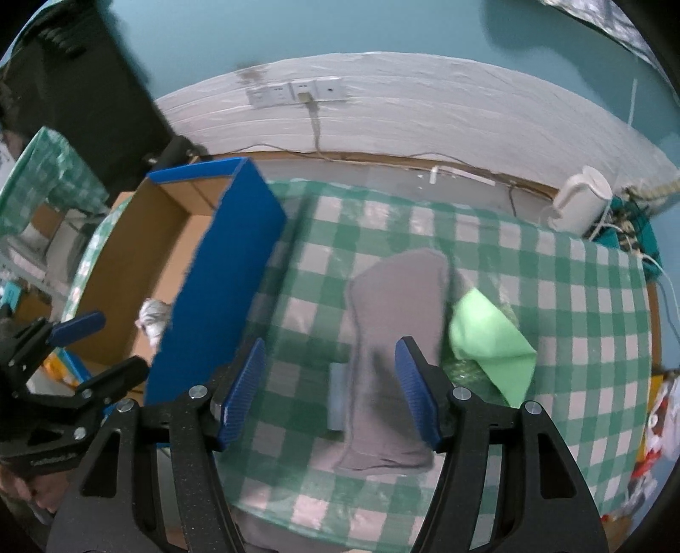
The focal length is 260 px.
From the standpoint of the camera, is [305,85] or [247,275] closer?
[247,275]

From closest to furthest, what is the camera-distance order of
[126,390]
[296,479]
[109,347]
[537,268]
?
[126,390] < [296,479] < [537,268] < [109,347]

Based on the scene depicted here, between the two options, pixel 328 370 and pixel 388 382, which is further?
pixel 328 370

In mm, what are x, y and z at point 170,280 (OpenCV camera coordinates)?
(-247, 8, 358)

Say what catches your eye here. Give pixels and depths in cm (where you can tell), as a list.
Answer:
- long grey sock (395, 306): 21.7 cm
- white kettle (580, 202)
- counter (573, 306)
- bright green cloth (488, 340): 22.9 cm

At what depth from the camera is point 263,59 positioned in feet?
1.913

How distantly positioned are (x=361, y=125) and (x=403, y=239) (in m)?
0.631

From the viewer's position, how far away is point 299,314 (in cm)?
28.2

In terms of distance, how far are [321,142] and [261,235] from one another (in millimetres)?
713

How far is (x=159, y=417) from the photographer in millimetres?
62

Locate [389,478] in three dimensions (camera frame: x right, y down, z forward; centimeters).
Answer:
(6.0, 20.3, 20.1)

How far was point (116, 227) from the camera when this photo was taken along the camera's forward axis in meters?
0.294

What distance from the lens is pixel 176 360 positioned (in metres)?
0.193

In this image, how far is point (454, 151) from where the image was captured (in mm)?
718

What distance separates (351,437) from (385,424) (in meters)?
0.037

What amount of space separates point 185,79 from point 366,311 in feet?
3.422

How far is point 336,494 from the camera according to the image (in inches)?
7.78

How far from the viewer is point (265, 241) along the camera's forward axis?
31.2 cm
